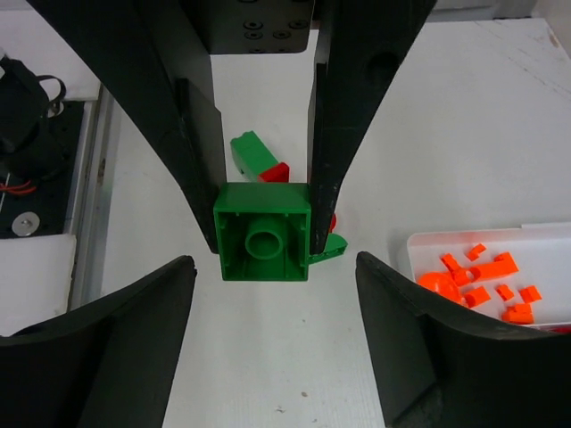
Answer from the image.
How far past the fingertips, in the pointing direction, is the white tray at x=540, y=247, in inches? 6.0 in.
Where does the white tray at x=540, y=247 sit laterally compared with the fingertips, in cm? Right by 30.4 cm.
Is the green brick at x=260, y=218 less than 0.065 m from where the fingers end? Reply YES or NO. YES.
